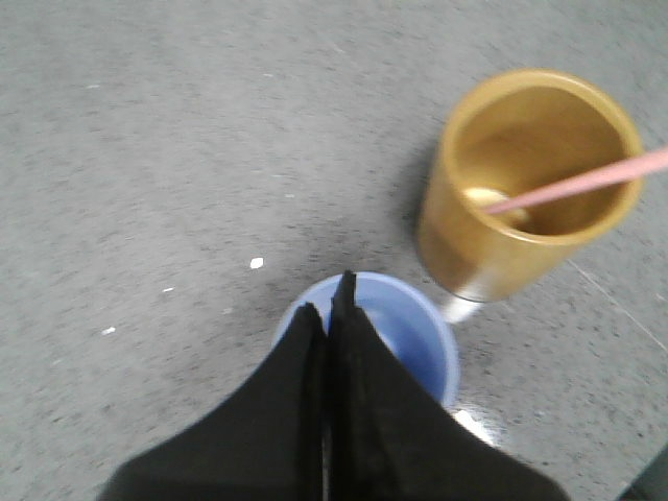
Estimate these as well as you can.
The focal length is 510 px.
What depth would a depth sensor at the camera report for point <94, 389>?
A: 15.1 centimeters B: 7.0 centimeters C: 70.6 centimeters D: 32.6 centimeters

D

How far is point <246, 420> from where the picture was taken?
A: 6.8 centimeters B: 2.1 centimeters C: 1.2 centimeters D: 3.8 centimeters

A

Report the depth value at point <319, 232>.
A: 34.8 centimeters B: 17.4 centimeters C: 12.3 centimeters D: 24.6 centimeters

A

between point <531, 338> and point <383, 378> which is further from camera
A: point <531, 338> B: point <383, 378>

A

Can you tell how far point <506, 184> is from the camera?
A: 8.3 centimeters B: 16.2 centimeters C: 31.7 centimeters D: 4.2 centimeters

C

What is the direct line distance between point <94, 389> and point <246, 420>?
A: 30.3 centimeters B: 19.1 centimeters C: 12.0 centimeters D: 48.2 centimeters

A

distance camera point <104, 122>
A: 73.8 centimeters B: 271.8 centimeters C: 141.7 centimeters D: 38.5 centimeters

D

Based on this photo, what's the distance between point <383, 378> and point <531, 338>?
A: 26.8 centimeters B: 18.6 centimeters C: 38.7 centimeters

A

